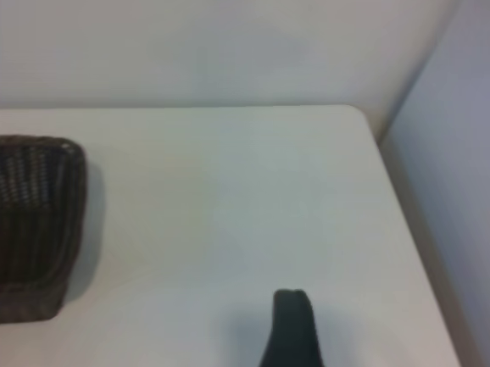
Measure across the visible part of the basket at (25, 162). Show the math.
Actual size ≈ 21.3 cm
Opposite edges: (17, 136), (17, 322)
Size in the image = 322 - 136 = 186 px
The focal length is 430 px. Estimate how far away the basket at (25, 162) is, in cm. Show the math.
Depth = focal length · actual size / size in the image = 430 · 21.3 / 186 = 49.2 cm
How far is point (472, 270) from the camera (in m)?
0.560
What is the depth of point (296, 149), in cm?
66.3
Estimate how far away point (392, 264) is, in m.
0.557
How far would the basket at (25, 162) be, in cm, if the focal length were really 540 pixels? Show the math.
Depth = focal length · actual size / size in the image = 540 · 21.3 / 186 = 61.8 cm
